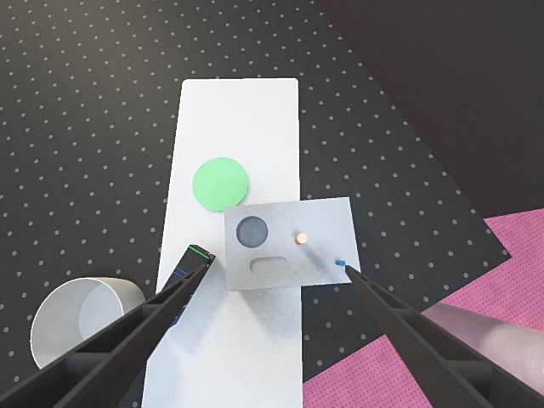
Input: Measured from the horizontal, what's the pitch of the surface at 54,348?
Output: 84°
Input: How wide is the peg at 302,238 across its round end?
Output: 1.1 cm
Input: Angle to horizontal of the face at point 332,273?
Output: 0°
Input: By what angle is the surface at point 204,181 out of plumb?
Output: 90°
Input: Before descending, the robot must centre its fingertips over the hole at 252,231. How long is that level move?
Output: 5.1 cm
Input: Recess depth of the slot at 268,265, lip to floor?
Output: 0.3 cm
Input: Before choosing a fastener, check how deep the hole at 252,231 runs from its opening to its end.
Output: 2.6 cm
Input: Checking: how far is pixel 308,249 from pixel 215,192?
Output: 17.4 cm
